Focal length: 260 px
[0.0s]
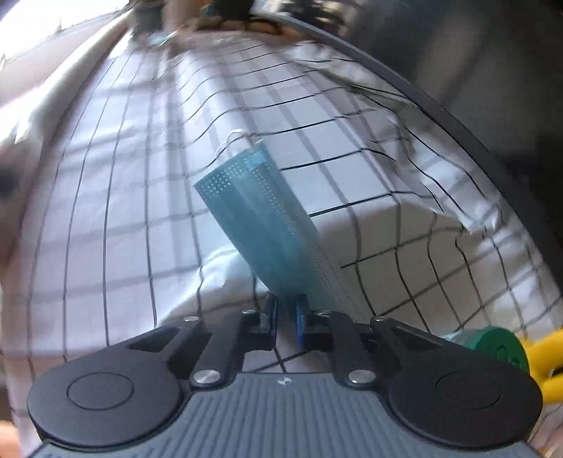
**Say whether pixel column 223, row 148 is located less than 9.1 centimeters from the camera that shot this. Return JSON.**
{"answer": false}

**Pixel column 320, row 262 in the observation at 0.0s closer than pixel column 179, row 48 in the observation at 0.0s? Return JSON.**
{"answer": true}

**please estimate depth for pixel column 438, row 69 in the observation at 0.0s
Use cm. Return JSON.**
{"answer_cm": 18.4}

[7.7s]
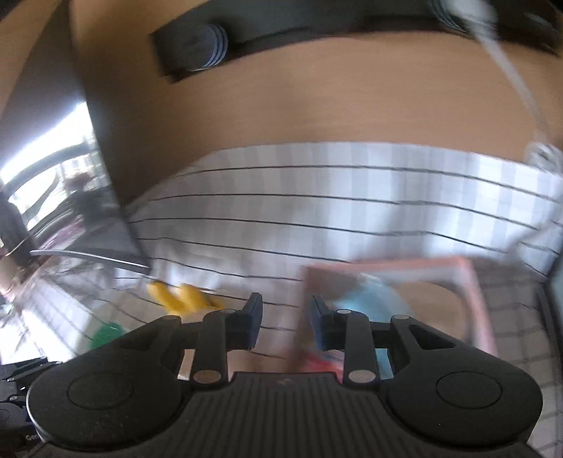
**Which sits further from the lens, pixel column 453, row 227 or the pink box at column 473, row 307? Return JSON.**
{"answer": "pixel column 453, row 227"}

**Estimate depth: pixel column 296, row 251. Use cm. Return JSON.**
{"answer_cm": 33.6}

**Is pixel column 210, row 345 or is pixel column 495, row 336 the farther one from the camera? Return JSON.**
{"answer": "pixel column 495, row 336"}

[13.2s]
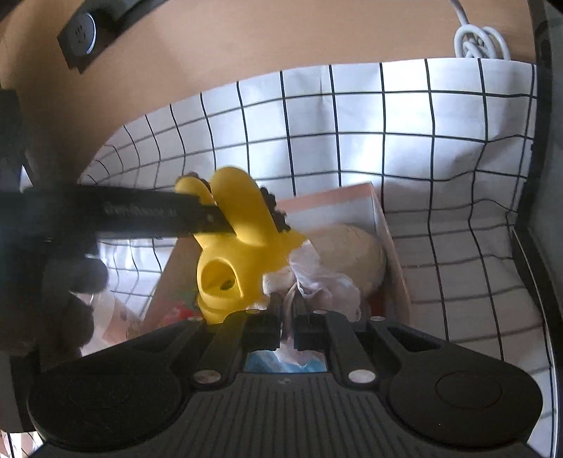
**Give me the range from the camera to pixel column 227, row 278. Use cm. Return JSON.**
{"answer_cm": 18.1}

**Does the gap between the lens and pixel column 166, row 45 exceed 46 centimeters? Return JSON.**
{"answer": false}

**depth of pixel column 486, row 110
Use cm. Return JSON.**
{"answer_cm": 14.2}

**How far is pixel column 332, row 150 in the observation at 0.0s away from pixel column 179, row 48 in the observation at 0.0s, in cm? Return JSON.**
{"answer_cm": 53.3}

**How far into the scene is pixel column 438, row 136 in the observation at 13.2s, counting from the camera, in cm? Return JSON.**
{"answer_cm": 18.5}

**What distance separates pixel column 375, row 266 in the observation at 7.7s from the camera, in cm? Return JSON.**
{"answer_cm": 28.1}

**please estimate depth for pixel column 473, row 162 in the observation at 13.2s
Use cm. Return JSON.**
{"answer_cm": 18.0}

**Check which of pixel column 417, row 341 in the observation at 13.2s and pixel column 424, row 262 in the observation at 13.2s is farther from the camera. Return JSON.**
{"answer": "pixel column 424, row 262 in the observation at 13.2s"}

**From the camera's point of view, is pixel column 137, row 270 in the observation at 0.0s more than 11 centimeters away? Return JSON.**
{"answer": true}

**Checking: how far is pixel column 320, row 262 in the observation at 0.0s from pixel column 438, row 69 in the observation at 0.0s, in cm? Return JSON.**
{"answer_cm": 23.1}

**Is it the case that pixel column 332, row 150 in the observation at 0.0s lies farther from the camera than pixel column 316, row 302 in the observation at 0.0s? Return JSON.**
{"answer": true}

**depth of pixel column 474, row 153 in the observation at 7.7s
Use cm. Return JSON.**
{"answer_cm": 22.7}

